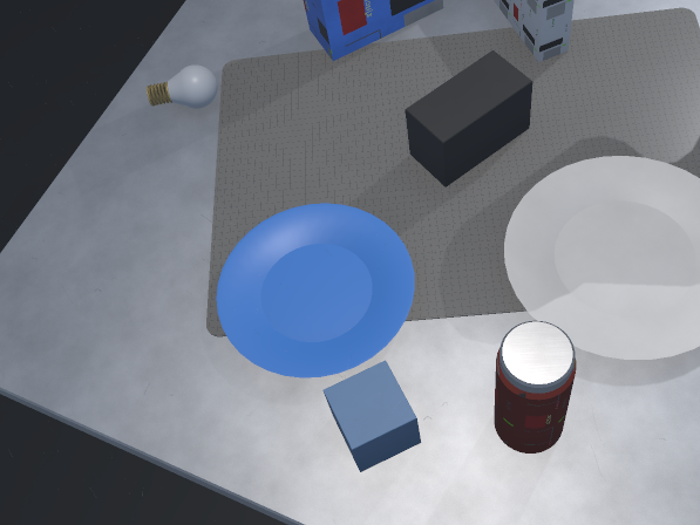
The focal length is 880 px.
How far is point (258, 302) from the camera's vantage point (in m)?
0.905

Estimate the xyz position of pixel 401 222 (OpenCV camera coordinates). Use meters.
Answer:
(0.055, -0.043, 0.941)

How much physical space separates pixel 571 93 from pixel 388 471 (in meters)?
0.484

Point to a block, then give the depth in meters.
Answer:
[373, 415], 0.765 meters

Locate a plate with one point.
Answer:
(629, 257)

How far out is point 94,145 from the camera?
3.466 feet

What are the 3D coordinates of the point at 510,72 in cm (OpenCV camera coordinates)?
(16.9, -20.0, 92.9)

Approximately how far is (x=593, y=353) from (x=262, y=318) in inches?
12.89

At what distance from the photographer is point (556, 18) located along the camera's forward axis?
982mm

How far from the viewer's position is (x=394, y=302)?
34.51 inches

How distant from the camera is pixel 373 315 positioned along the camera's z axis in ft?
2.877

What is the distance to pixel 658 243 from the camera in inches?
34.77

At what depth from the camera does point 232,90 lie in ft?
3.518

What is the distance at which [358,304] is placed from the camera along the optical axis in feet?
2.923
